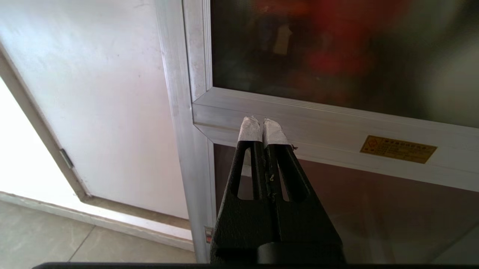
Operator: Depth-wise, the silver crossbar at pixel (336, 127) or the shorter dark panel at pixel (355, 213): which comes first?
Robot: the silver crossbar
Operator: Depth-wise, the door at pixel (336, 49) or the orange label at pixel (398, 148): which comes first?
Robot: the door
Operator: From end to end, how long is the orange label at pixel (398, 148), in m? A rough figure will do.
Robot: 0.09 metres
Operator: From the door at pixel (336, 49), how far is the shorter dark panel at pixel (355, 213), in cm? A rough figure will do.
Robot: 30 centimetres
